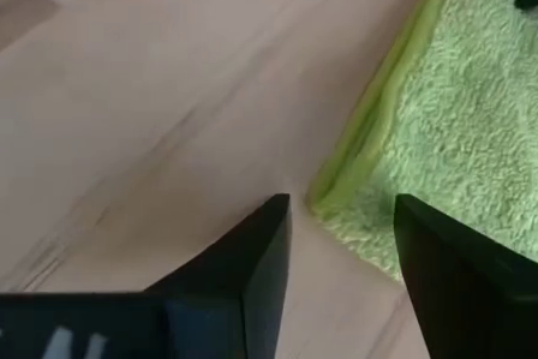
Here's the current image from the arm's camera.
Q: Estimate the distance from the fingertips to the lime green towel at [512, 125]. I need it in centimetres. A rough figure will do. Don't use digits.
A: eight centimetres
